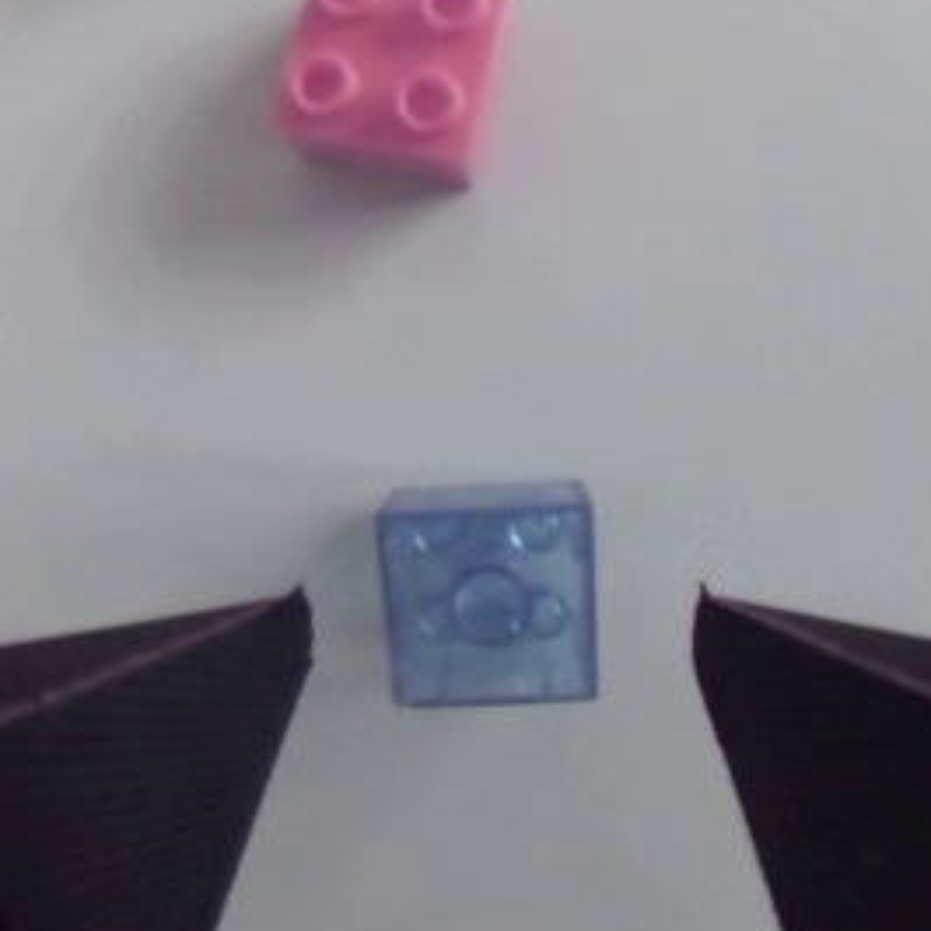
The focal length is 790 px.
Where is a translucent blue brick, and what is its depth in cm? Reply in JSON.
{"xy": [481, 547], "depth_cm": 10.9}
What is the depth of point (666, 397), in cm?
13.3
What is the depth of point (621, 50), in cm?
12.7
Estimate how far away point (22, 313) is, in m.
0.133
